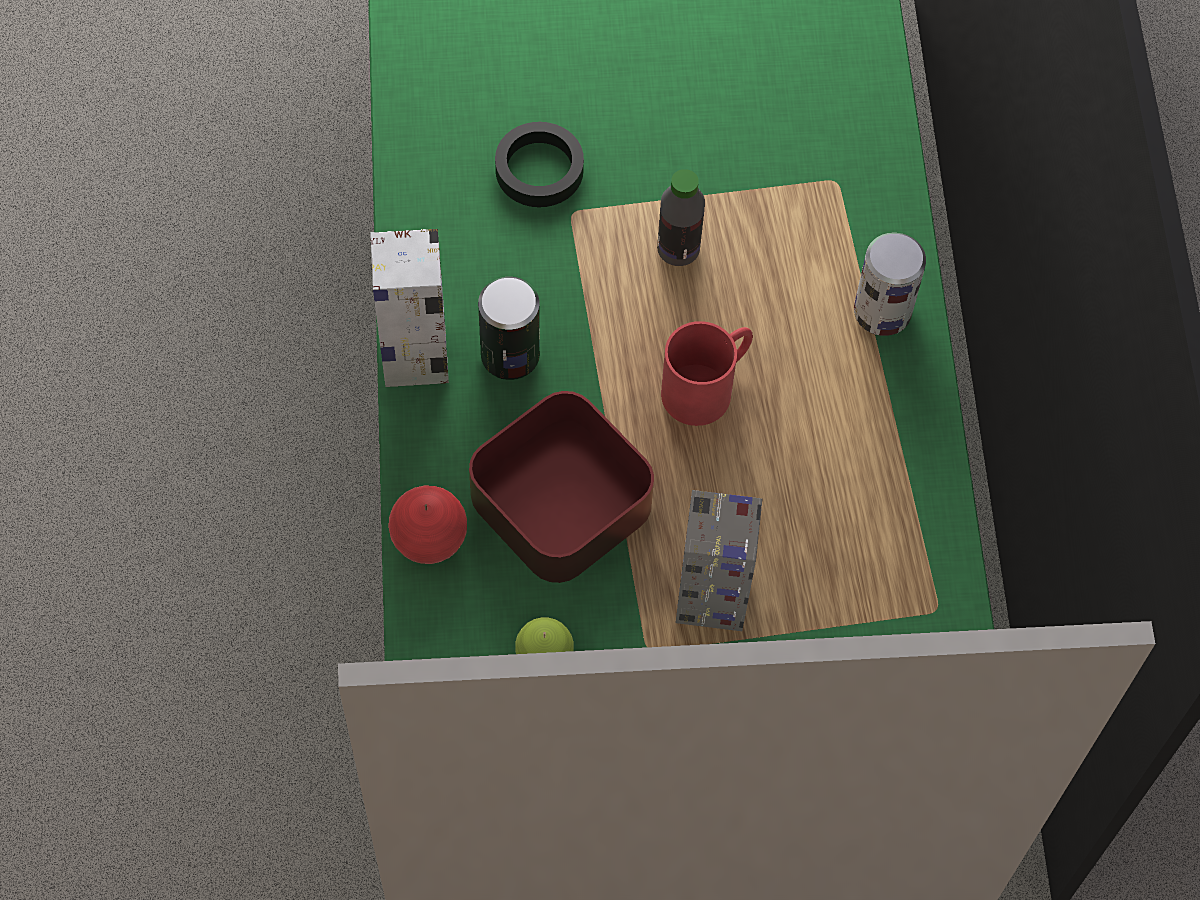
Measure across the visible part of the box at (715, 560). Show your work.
Physical size ≈ 7.0 cm
Edge pixels: (684, 556), (754, 565)
Size in pixels = sqrt((754 - 684)^2 + (565 - 556)^2) = 71 px
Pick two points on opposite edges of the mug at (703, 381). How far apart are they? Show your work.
Physical size ≈ 11.5 cm
Edge pixels: (697, 425), (711, 323)
Size in pixels = sqrt((711 - 697)^2 + (425 - 323)^2) = 103 px
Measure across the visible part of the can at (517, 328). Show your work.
Physical size ≈ 6.5 cm
Edge pixels: (479, 328), (539, 328)
Size in pixels = 539 - 479 = 60 px
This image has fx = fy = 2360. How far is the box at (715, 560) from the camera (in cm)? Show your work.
Depth = focal length * physical size / size in pixels = 2360 * 7.0 / 71 = 232.7 cm
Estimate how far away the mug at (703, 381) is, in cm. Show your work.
Depth = focal length * physical size / size in pixels = 2360 * 11.5 / 103 = 263.5 cm
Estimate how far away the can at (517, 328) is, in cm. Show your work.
Depth = focal length * physical size / size in pixels = 2360 * 6.5 / 60 = 255.7 cm
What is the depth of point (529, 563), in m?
2.51
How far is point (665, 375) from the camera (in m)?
2.56
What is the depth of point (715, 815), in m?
2.27
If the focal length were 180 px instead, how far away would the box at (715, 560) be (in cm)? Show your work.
Depth = focal length * physical size / size in pixels = 180 * 7.0 / 71 = 17.7 cm
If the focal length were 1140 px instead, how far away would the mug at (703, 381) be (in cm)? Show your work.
Depth = focal length * physical size / size in pixels = 1140 * 11.5 / 103 = 127.3 cm
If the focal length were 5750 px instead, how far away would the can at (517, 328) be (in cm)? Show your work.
Depth = focal length * physical size / size in pixels = 5750 * 6.5 / 60 = 622.9 cm
